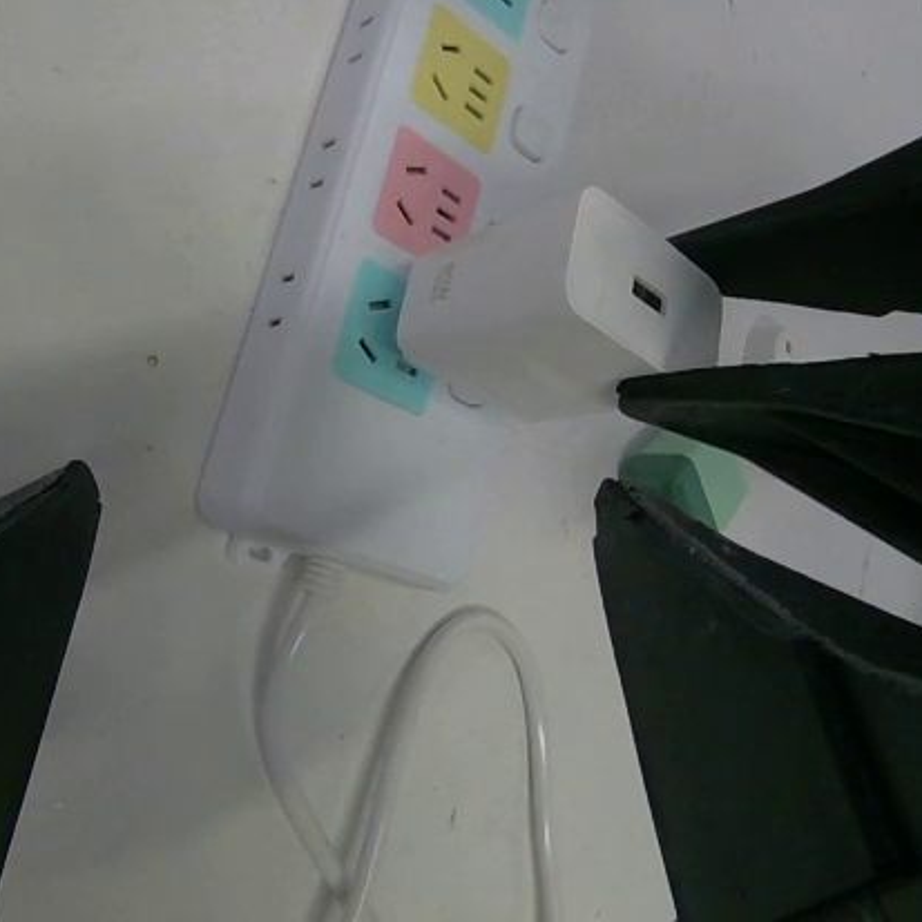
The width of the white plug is 6.7 centimeters.
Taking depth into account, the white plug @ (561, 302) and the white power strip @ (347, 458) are 7.7 centimeters apart.
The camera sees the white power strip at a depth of 22.8 centimeters.
